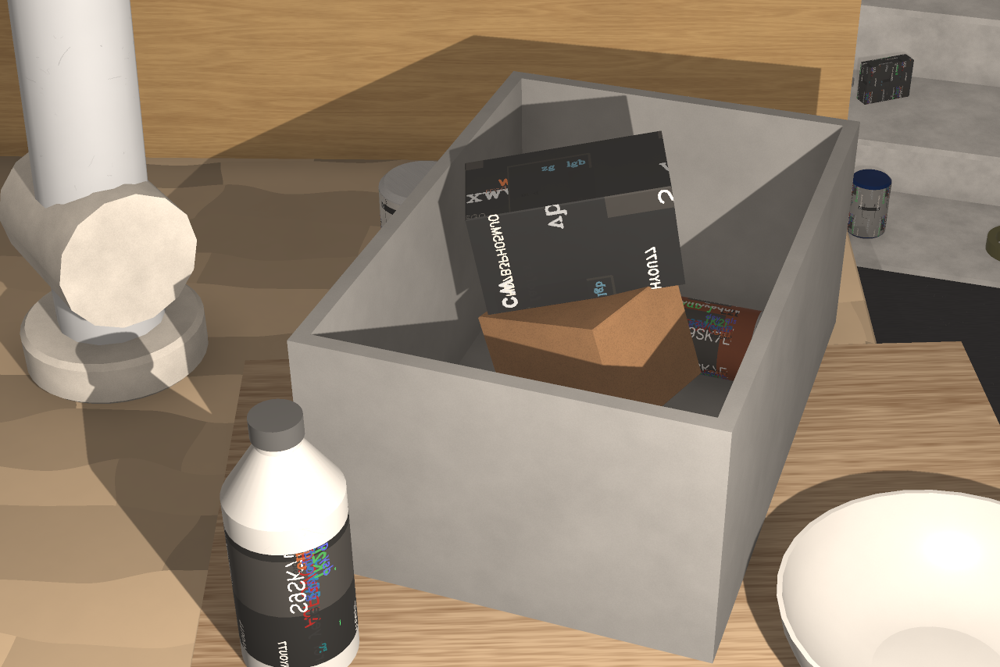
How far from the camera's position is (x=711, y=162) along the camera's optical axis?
47.31 inches

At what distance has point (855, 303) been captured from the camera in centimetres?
127.2

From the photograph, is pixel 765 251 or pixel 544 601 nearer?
pixel 544 601

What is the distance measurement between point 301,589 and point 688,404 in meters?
0.364

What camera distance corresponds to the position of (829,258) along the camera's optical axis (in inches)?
44.56

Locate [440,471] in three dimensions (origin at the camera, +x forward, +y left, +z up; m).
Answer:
(0.950, 0.035, -0.080)

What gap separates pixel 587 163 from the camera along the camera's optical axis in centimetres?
105.4

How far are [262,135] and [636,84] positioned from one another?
337 mm

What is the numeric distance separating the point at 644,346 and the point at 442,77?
0.453m

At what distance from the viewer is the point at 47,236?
1114 mm

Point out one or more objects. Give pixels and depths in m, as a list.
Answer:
- bottle (289, 547): 0.885 m

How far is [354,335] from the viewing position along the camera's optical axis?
3.296 ft

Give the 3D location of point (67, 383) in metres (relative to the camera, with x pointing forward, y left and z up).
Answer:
(1.166, 0.308, -0.036)

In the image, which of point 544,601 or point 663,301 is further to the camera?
point 663,301

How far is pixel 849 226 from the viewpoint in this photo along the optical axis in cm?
302.9

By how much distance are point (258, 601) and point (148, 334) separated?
33.5 centimetres

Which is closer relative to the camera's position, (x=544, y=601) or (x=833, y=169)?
(x=544, y=601)

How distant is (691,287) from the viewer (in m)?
1.267
